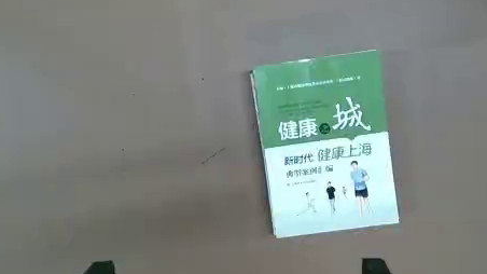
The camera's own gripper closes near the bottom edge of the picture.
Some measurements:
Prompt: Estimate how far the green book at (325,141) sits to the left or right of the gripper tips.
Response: 9.0 cm right.

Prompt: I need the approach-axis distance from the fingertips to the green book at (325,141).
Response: Roughly 41.8 cm.

